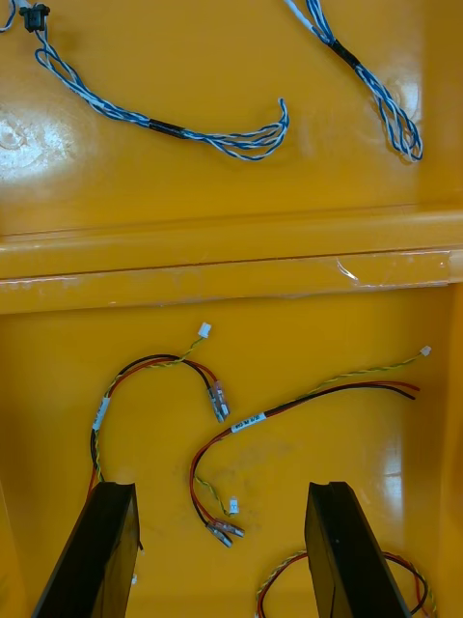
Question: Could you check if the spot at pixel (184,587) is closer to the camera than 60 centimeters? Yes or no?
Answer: Yes.

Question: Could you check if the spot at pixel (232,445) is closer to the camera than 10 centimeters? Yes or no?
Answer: No.

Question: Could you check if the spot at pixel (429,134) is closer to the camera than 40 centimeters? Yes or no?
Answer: Yes.

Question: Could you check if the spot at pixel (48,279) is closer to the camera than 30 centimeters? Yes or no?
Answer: Yes.

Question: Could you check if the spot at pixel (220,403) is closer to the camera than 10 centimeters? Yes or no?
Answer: No.

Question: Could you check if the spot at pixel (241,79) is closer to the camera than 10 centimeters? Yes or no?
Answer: No.

